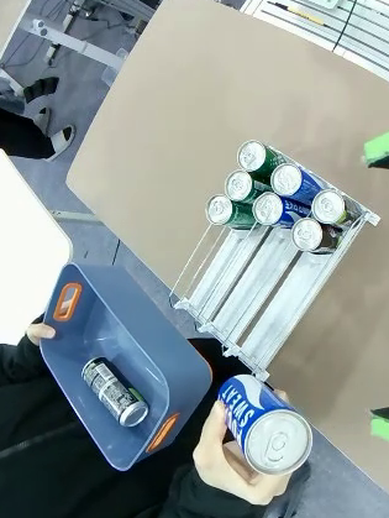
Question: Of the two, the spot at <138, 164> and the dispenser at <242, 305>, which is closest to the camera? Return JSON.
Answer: {"estimate": "dispenser at <242, 305>"}

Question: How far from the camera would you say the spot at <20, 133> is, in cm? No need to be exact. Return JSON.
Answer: {"estimate_cm": 230}

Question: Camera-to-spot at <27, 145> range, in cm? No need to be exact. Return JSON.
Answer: {"estimate_cm": 236}

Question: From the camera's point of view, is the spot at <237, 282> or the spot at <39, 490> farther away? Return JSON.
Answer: {"estimate": "spot at <237, 282>"}

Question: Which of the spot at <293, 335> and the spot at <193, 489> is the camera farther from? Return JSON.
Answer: {"estimate": "spot at <293, 335>"}

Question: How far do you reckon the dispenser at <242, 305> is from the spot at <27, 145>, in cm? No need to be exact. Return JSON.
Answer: {"estimate_cm": 198}

